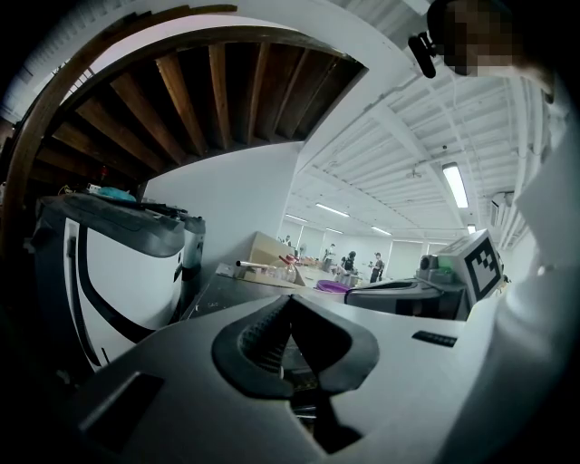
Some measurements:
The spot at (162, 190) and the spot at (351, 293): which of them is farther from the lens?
spot at (162, 190)
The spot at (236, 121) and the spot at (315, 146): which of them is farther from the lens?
spot at (315, 146)
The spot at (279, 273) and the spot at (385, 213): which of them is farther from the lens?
spot at (385, 213)
